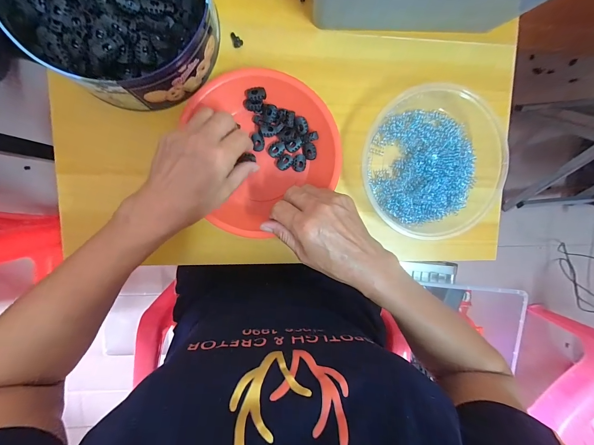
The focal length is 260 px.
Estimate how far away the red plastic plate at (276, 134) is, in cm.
33.1
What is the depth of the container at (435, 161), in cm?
34.1
